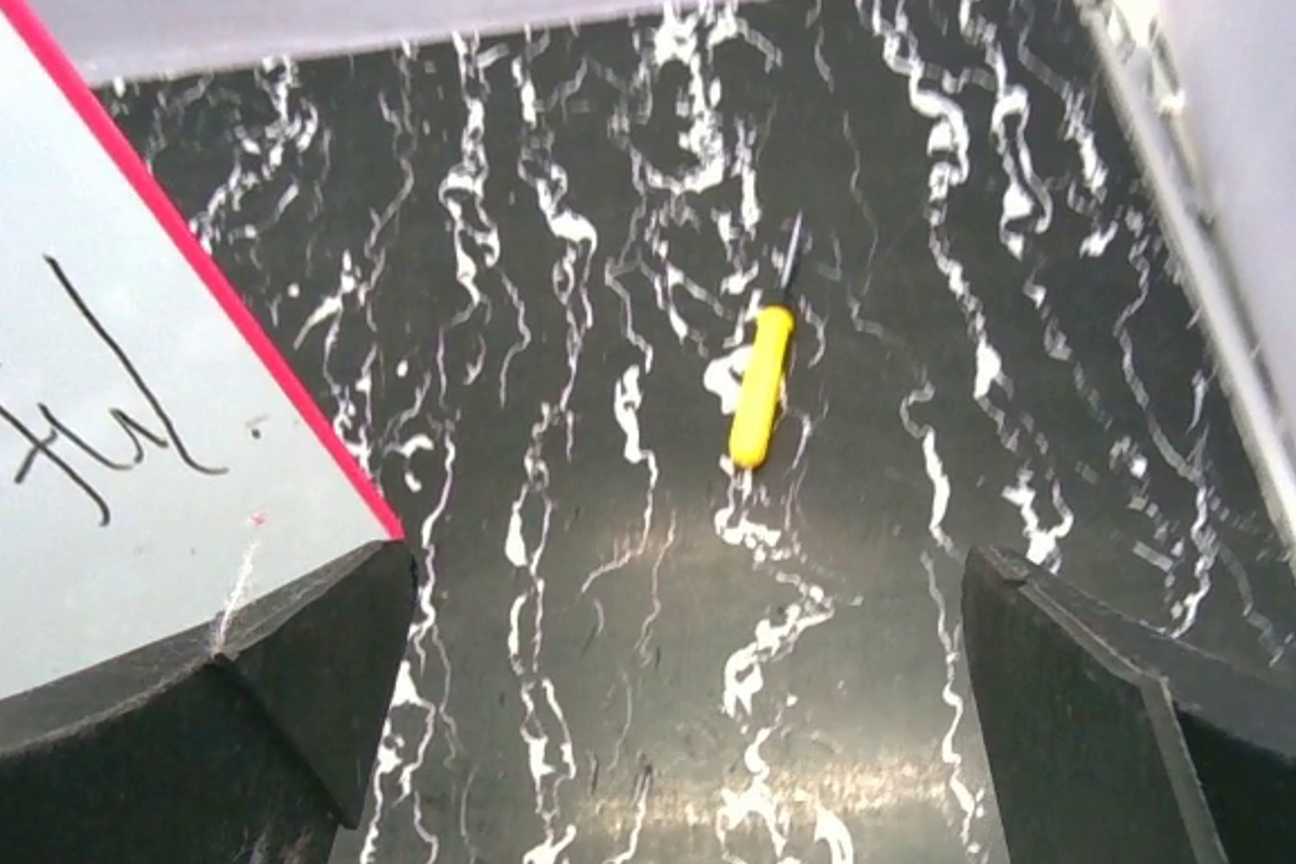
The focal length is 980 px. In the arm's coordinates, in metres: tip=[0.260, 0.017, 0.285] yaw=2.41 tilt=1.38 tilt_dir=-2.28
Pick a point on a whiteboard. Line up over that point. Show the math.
Whiteboard: at (66, 466)
Where the gripper would land: (781, 824)
Gap right in the picture ≈ -0.241 m
Gap up in the picture ≈ 0.105 m
Picture right, in the arm's axes = (cos(yaw), sin(yaw)) = (cos(2.41), sin(2.41)) = (-0.744, 0.668)
Picture up, in the arm's axes = (-sin(yaw), cos(yaw)) = (-0.668, -0.744)
Move = gap right × picture right + gap up × picture up = -0.241 × (-0.744, 0.668) + 0.105 × (-0.668, -0.744) = (0.109, -0.239) m
New position = tip + move = (0.260, 0.017) + (0.109, -0.239) = (0.369, -0.222) m
Length of the move = √(0.109² + (-0.239)²) = 0.263 m
Lined up before moving (within 0.02 m)? 0.263 ≥ 0.02, so no
